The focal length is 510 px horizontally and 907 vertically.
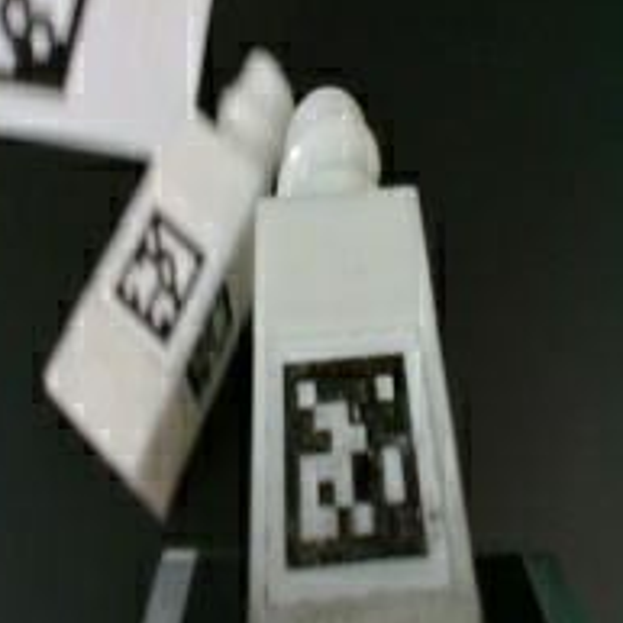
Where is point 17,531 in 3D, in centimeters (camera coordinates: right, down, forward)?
(-8.7, 3.7, 15.3)

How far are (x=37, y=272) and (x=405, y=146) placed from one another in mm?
130

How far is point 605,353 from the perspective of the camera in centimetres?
16.7

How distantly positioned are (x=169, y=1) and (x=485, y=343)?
0.455 feet

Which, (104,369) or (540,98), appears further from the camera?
(540,98)

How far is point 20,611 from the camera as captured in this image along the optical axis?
14.7cm

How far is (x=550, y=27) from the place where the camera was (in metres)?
0.201

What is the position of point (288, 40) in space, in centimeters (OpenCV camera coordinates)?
(-0.9, -5.9, 19.8)

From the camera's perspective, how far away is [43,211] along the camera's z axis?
179 millimetres

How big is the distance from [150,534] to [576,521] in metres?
0.128

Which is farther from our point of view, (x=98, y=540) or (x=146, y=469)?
(x=98, y=540)

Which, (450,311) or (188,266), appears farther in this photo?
(450,311)

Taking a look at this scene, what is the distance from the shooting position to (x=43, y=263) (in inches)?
6.86

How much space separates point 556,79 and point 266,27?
0.368ft

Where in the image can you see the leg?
(343, 401)

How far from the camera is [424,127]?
0.619 ft

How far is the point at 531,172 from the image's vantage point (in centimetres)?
18.4

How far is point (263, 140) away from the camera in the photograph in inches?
6.23
